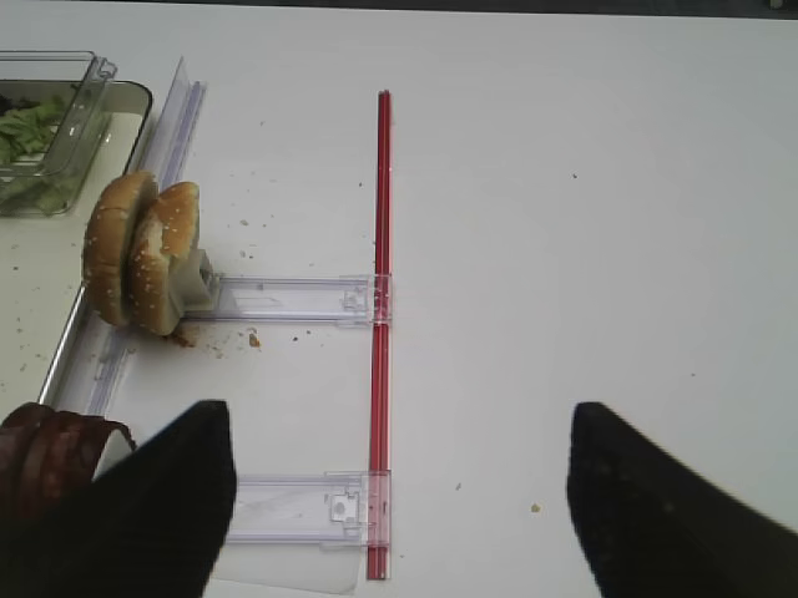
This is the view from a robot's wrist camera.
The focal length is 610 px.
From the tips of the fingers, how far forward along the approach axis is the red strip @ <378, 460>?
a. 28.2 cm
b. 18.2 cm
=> b
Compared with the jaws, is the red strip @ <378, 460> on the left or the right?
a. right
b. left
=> b
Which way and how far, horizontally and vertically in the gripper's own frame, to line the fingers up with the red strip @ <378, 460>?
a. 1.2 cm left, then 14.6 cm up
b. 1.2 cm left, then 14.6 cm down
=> b
